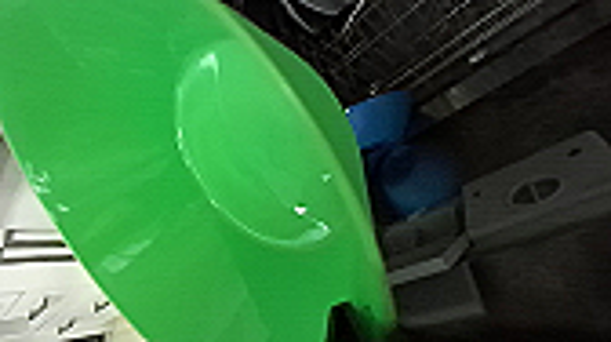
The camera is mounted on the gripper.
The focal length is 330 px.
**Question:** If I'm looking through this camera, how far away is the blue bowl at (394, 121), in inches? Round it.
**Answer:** ~24 inches

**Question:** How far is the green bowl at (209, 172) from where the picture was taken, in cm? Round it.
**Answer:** ~19 centimeters

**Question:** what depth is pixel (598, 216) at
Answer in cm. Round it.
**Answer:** ~20 centimeters

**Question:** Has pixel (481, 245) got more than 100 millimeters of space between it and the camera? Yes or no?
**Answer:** yes

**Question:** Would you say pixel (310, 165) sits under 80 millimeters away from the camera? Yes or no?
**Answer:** no

